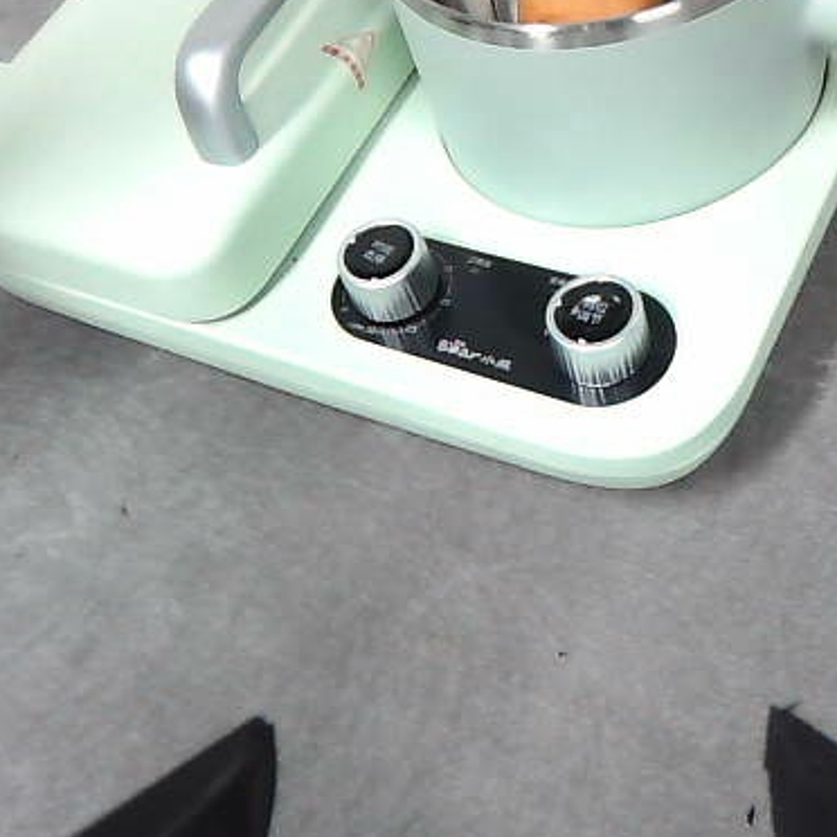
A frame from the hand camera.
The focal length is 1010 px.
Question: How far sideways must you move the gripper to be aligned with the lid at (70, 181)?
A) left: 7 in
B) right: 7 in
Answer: A)

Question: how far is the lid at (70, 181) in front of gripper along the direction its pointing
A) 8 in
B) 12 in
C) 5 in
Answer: B)

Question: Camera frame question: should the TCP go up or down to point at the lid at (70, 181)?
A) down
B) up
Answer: B)

